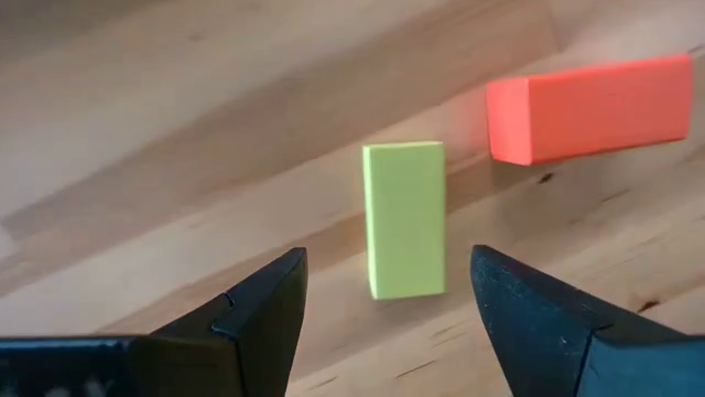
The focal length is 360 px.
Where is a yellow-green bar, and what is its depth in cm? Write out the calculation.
Location: (404, 218)
Endpoints: (403, 143), (408, 297)
Apparent size = √((408 - 403)² + (297 - 143)²) = 154 px
Real size ≈ 6.1 cm
Distance = focal length × real size / apparent size = 360 × 6.1 / 154 = 14.3 cm
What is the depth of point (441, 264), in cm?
14.2
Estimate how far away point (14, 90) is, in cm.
12.7
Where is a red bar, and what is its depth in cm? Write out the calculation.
Location: (590, 108)
Endpoints: (586, 68), (598, 152)
Apparent size = √((598 - 586)² + (152 - 68)²) = 85 px
Real size ≈ 2.9 cm
Distance = focal length × real size / apparent size = 360 × 2.9 / 85 = 12.3 cm
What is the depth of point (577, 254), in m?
0.166
